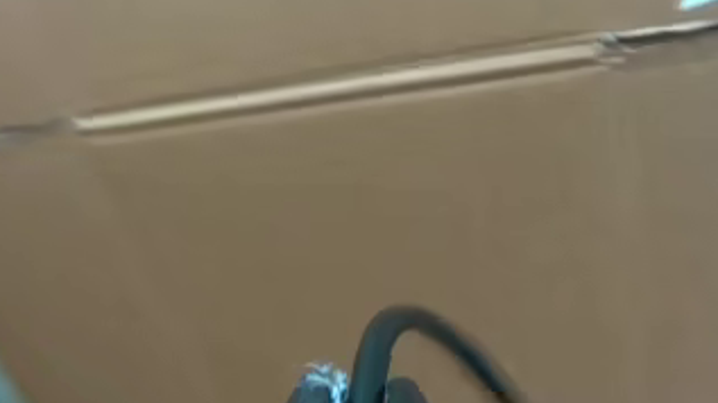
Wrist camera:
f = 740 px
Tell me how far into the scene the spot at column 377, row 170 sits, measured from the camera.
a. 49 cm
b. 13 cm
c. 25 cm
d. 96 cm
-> a
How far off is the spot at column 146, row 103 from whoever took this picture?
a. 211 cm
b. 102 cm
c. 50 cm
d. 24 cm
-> c
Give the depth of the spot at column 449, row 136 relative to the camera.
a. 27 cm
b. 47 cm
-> b
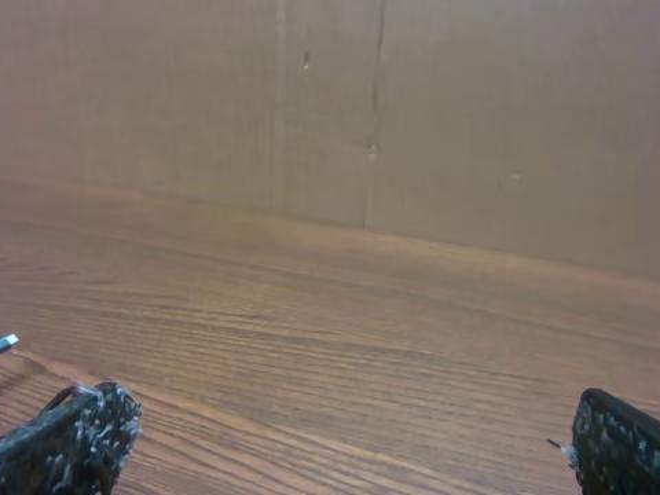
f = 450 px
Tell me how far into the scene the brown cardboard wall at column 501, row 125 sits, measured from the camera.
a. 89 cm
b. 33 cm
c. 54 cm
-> c
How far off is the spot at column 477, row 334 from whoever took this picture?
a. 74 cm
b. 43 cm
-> b
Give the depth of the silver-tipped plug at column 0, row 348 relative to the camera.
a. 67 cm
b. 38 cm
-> b
